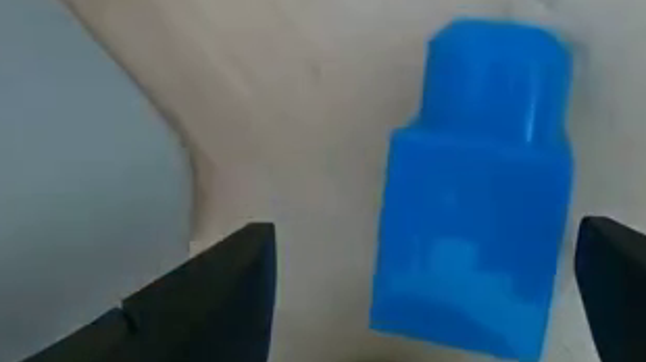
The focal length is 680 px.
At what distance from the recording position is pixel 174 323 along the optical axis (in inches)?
2.88

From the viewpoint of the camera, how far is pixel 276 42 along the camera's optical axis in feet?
0.496

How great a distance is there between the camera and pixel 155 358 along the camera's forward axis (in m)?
0.066

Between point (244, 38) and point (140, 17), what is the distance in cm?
2.7

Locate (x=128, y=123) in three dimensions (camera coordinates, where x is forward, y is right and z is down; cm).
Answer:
(14.8, -4.2, -1.3)

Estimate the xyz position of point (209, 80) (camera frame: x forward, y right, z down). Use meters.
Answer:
(0.158, -0.026, -0.024)

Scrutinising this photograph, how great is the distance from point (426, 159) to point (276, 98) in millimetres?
51

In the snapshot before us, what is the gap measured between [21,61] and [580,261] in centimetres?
10.8

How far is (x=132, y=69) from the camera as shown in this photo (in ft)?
0.540

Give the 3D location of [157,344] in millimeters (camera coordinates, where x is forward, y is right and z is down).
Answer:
(69, -16, 16)

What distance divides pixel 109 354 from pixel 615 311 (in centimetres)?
6.5

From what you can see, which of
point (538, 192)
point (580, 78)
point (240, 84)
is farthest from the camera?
point (240, 84)

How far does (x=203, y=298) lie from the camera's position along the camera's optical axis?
0.259 ft

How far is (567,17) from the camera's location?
5.15 inches

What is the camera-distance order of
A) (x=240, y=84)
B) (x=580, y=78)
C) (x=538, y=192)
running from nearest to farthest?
(x=538, y=192) → (x=580, y=78) → (x=240, y=84)

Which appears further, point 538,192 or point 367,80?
point 367,80

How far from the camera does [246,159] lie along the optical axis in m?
0.160

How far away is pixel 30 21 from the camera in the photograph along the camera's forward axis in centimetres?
14.5

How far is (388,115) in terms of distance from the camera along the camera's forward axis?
0.482 feet

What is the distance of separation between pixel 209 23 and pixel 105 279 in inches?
2.43

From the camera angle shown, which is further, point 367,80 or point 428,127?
point 367,80

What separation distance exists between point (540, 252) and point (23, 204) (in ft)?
0.273
